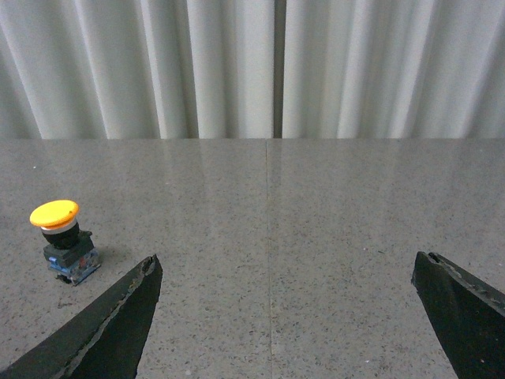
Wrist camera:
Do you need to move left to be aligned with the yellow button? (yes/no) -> yes
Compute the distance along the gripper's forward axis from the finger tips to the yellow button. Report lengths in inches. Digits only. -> 5.8
